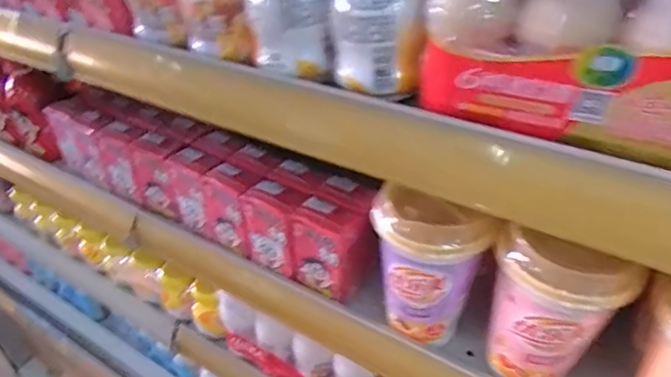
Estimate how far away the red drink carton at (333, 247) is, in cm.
43.5
